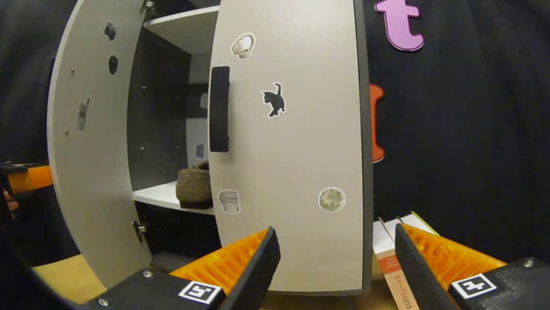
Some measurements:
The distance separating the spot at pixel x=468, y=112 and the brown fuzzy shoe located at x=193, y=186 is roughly 913 millimeters.
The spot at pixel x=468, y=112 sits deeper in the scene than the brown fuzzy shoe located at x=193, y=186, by 239 millimeters.
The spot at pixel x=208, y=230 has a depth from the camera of 745 millimeters.
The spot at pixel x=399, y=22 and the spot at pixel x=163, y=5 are 841 millimeters apart.
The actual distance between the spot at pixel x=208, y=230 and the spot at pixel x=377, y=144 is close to 647 millimeters.
